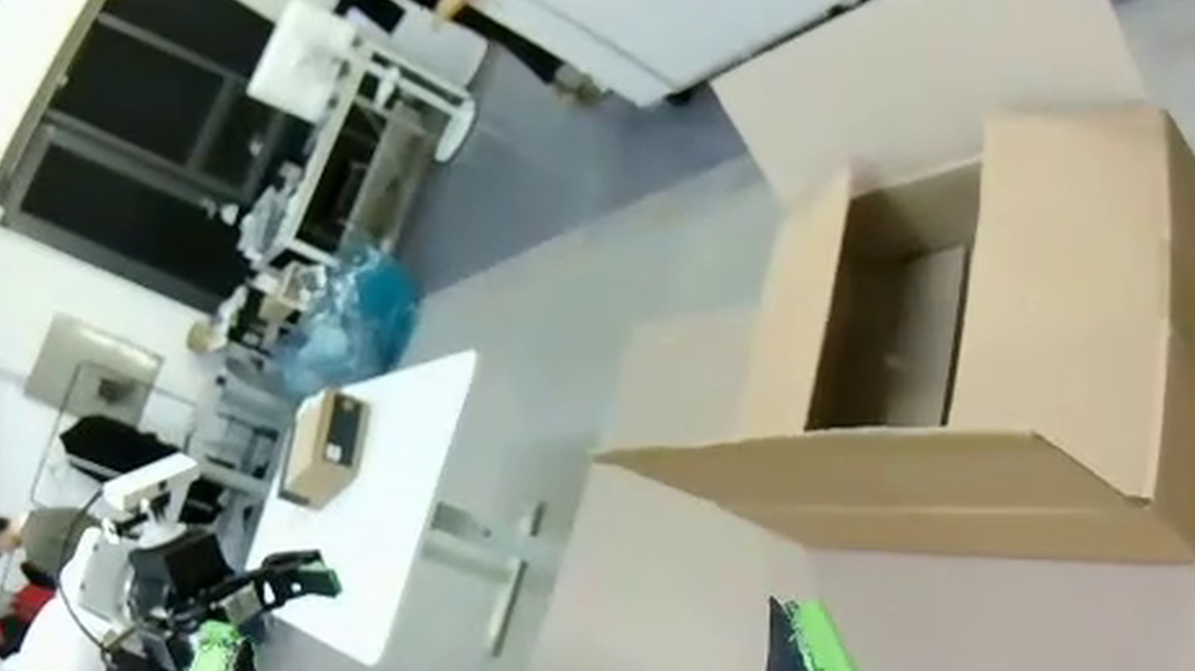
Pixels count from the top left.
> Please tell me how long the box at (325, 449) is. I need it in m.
0.25 metres
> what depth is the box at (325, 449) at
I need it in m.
1.97 metres
